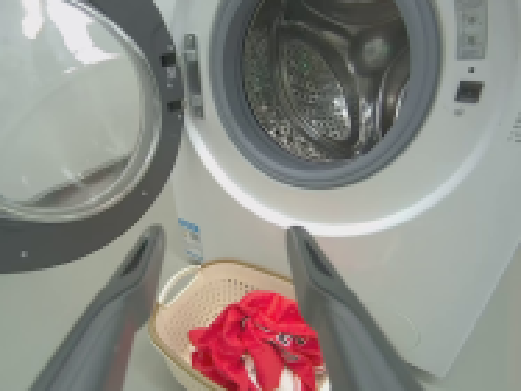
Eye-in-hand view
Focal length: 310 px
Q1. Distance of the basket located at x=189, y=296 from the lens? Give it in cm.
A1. Roughly 52.6 cm.

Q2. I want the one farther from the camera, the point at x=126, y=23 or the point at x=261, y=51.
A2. The point at x=261, y=51.

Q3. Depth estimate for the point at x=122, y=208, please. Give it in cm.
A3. Roughly 45.8 cm.

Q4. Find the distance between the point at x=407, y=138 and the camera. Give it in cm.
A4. Roughly 40.3 cm.

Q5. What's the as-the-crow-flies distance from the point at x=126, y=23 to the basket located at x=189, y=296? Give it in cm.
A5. Roughly 42.4 cm.

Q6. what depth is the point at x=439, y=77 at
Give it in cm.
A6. Roughly 36.6 cm.

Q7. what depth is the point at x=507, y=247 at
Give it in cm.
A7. Roughly 38.0 cm.

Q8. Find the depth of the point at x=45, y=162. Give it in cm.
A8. Roughly 34.5 cm.

